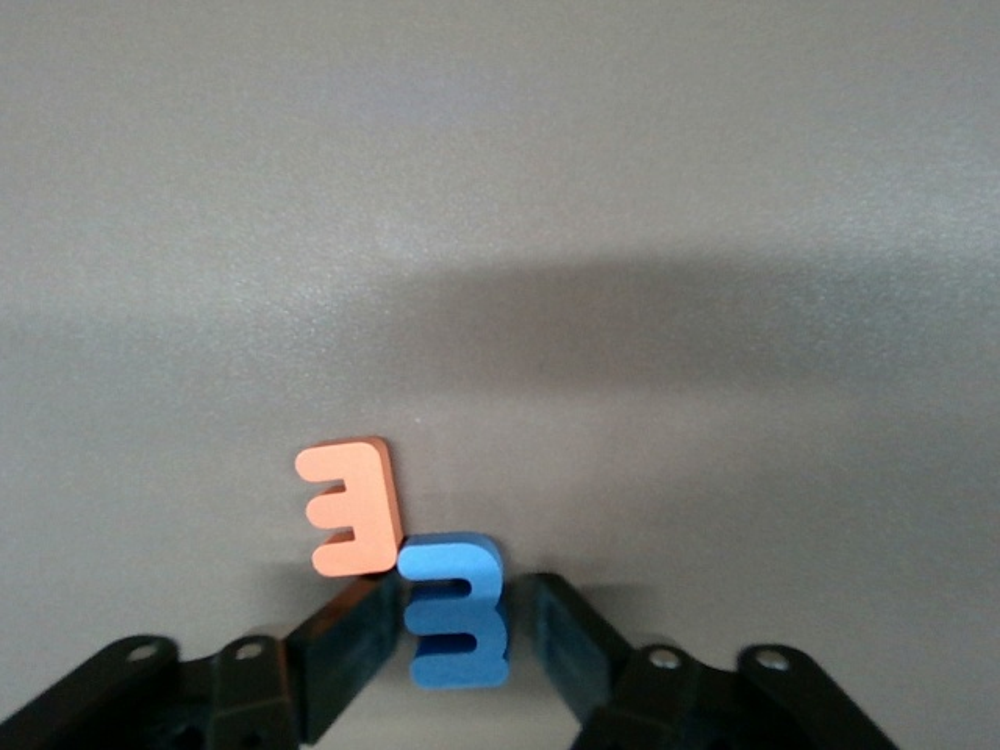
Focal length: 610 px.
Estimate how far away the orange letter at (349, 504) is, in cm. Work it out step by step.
Actual span ≈ 3.3 cm
Edge pixels: (338, 441), (362, 574)
Span in the image = √((362 − 338)² + (574 − 441)²) = 135 px
Depth = focal length × actual span / span in the image = 610 × 3.3 / 135 = 14.9 cm
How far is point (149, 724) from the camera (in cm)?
9.7
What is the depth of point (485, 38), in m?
0.133
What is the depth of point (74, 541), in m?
0.153
